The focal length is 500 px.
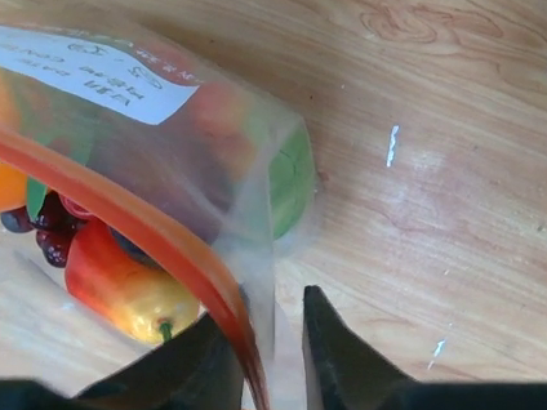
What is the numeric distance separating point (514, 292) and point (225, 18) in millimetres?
253

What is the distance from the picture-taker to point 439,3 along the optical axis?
292mm

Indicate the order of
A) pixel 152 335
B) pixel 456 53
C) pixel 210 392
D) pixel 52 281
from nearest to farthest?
1. pixel 210 392
2. pixel 152 335
3. pixel 456 53
4. pixel 52 281

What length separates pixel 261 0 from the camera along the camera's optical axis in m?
0.31

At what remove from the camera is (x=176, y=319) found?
20.1 cm

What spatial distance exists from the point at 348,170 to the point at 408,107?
53mm

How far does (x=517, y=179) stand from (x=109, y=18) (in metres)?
0.27

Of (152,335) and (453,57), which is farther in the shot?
(453,57)

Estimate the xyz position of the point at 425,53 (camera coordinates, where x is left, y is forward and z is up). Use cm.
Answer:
(-9.0, 29.8, 9.0)

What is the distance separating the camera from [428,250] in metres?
0.32

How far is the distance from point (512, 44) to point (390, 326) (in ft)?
0.63

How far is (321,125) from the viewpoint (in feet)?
1.04

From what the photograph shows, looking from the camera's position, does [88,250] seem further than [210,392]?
Yes

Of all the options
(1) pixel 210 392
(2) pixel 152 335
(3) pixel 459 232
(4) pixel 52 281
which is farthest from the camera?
(4) pixel 52 281

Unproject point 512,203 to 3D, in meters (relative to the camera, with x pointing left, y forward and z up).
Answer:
(-0.150, 0.308, 0.001)

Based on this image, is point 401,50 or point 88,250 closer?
point 88,250

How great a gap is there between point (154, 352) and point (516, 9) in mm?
288

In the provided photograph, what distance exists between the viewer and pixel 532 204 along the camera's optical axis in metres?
0.31

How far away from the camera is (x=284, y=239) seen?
1.102 feet

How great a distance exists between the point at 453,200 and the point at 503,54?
9.0 cm

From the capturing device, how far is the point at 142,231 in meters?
0.11

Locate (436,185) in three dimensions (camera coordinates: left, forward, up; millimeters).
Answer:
(-103, 313, 12)

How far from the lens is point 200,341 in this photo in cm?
9.8
